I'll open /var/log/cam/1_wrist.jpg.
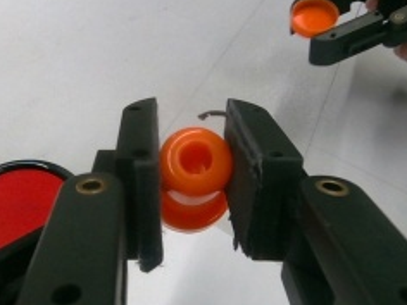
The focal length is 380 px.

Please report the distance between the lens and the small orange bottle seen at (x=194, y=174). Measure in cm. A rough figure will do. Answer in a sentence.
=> The small orange bottle seen at (x=194, y=174) sits about 10 centimetres away.
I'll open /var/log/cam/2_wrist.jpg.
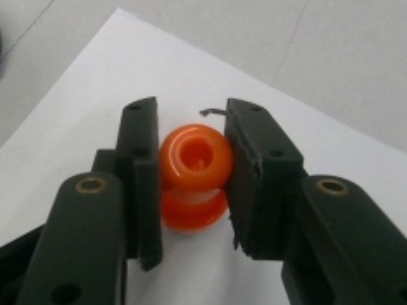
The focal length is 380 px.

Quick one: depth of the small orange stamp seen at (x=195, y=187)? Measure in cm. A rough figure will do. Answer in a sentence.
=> It's 10 centimetres away.
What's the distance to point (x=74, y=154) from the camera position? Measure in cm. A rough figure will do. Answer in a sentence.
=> That's 12 centimetres.
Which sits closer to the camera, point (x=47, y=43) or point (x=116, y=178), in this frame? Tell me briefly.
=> Closer: point (x=116, y=178)
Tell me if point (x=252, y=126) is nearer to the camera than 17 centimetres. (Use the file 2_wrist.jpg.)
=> yes
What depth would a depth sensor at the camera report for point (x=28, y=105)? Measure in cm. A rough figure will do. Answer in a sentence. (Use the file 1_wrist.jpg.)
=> The depth is 24 centimetres.
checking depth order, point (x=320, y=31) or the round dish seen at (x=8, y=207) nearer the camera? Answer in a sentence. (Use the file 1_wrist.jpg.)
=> It's the round dish seen at (x=8, y=207).
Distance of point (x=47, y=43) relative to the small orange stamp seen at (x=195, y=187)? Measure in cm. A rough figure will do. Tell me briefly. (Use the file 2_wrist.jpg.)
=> ~8 centimetres
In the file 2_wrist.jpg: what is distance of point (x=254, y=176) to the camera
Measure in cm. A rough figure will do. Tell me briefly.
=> Close to 8 centimetres.
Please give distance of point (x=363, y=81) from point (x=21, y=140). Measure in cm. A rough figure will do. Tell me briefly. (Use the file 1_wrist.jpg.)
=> Approximately 29 centimetres.
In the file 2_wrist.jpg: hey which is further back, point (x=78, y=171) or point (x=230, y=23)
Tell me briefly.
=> Probably point (x=230, y=23).
